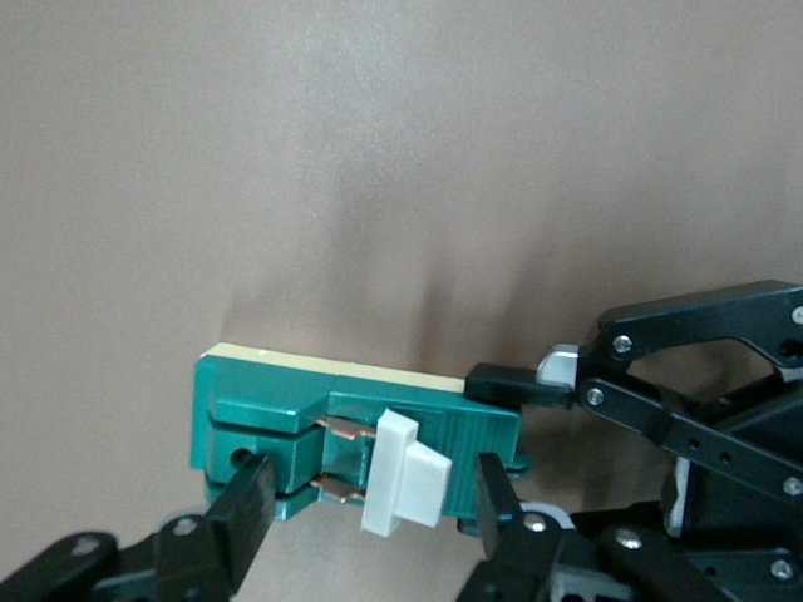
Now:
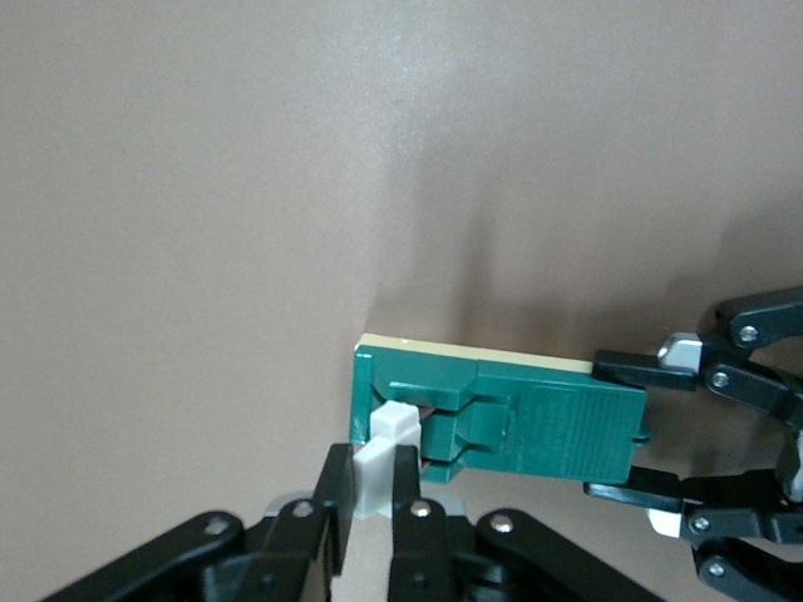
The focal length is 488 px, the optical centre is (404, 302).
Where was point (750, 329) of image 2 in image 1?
[625, 339]
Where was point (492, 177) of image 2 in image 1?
[358, 170]
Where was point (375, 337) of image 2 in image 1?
[230, 348]
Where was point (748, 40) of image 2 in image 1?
[625, 32]
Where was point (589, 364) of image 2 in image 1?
[461, 381]
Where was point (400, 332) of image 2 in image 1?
[260, 343]
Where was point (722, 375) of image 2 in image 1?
[596, 391]
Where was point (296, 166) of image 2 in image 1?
[141, 150]
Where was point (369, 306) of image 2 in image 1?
[225, 313]
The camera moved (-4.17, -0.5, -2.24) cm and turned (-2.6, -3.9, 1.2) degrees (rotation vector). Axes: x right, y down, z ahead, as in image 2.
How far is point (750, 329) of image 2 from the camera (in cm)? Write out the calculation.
Same point in image 1: (625, 339)
Lens distortion: small
Corrected for the turn = (625, 339) rotated by (2.6, 3.9, -1.2) degrees = (666, 313)
Parallax in x = 666 - 750 = -84 px
Pixels from centre = 666 - 404 = 262 px
Depth = (focal length × move right - pixels from centre × move ahead) / parallax = (488 × (-4.17) - 262 × (-2.24)) / (-84) = (-2034.96 - (-586.88)) / (-84) = -1448.08 / (-84) = 17.2 cm
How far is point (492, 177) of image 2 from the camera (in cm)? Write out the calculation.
Same point in image 1: (358, 170)
Lens distortion: small
Corrected for the turn = (358, 170) rotated by (2.6, 3.9, -1.2) degrees = (388, 147)
Parallax in x = 388 - 492 = -104 px
Pixels from centre = 388 - 404 = -16 px
Depth = (focal length × move right - pixels from centre × move ahead) / parallax = (488 × (-4.17) - (-16) × (-2.24)) / (-104) = (-2034.96 - 35.84) / (-104) = -2070.8 / (-104) = 19.9 cm
